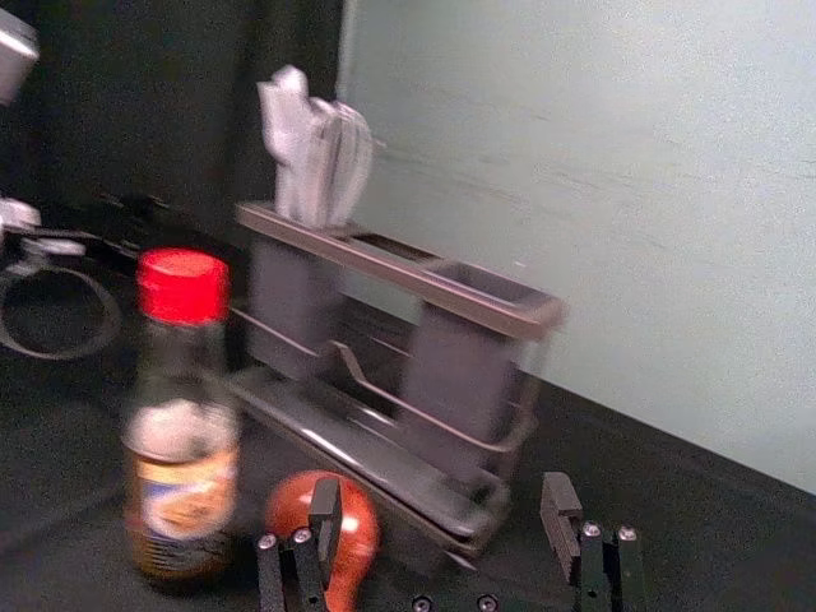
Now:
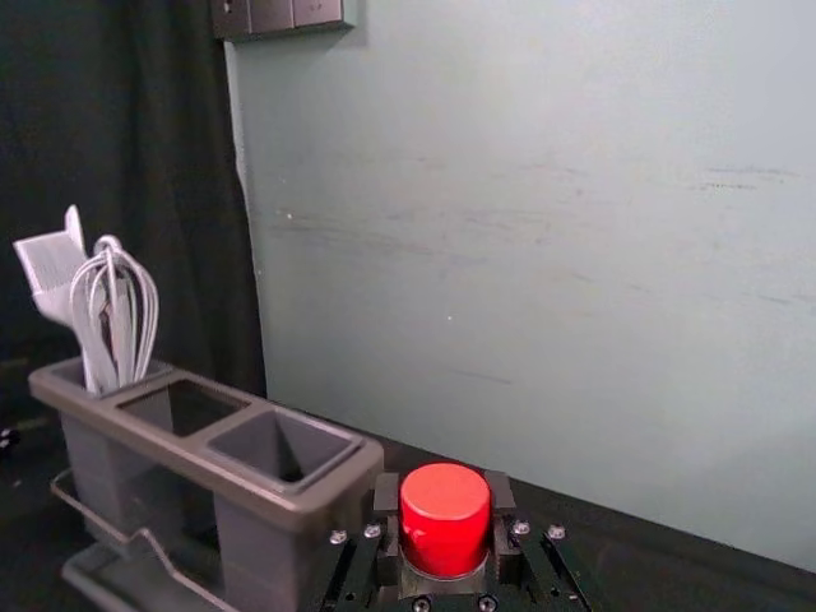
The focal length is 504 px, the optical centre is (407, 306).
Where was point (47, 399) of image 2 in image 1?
[260, 226]
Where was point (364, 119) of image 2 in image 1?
[476, 61]
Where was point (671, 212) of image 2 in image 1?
[758, 196]
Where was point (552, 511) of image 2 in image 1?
[622, 425]
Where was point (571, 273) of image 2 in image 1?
[648, 239]
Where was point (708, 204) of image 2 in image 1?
[796, 194]
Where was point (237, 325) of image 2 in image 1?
hidden
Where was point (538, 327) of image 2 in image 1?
[604, 285]
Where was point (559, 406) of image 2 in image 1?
[606, 361]
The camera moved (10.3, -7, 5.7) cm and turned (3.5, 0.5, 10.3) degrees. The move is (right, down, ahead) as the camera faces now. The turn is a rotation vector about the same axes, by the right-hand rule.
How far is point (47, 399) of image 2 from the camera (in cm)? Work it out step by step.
Match in image 1: (260, 226)
Lens distortion: small
With the camera's turn undone = (260, 226) rotated by (-3.5, -0.5, -10.3) degrees = (247, 285)
Parallax in x = 247 − 47 = 200 px
Pixels from centre = 247 − 407 = -160 px
Depth = (focal length × move right − pixels from centre × move ahead) / parallax = (504 × 10.3 − (-160) × 5.7) / 200 = (5191.2 − (-912)) / 200 = 6103.2 / 200 = 30.5 cm
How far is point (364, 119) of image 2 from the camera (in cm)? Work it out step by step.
Match in image 1: (476, 61)
Lens distortion: small
With the camera's turn undone = (476, 61) rotated by (-3.5, -0.5, -10.3) degrees = (429, 90)
Parallax in x = 429 − 364 = 65 px
Pixels from centre = 429 − 407 = 22 px
Depth = (focal length × move right − pixels from centre × move ahead) / parallax = (504 × 10.3 − 22 × 5.7) / 65 = (5191.2 − 125.4) / 65 = 5065.8 / 65 = 77.9 cm
